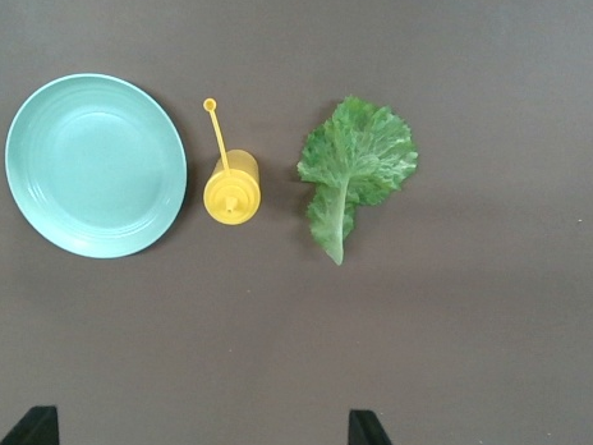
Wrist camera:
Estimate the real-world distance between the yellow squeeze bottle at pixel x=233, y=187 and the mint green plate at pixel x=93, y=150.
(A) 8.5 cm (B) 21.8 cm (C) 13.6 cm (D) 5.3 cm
B
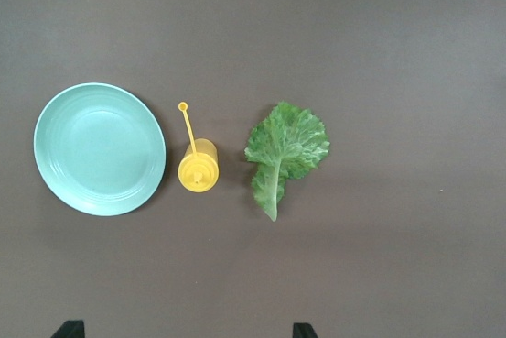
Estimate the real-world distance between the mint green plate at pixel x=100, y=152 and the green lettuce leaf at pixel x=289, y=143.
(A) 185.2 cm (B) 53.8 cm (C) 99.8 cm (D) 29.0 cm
D
